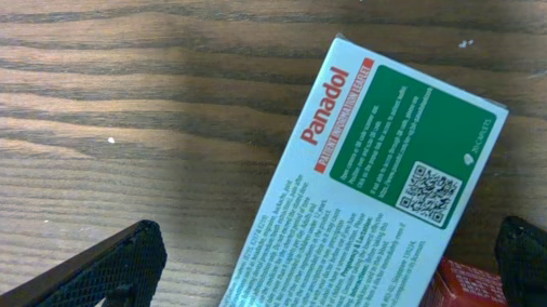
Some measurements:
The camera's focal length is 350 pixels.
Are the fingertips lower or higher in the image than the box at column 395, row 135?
In the image, the fingertips appear lower than the box at column 395, row 135.

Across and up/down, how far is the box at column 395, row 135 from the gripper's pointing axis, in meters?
Shift 0.021 m to the right and 0.025 m up.

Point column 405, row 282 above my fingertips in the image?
No.

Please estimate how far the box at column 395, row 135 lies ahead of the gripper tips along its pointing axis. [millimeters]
The box at column 395, row 135 is 12 mm ahead.

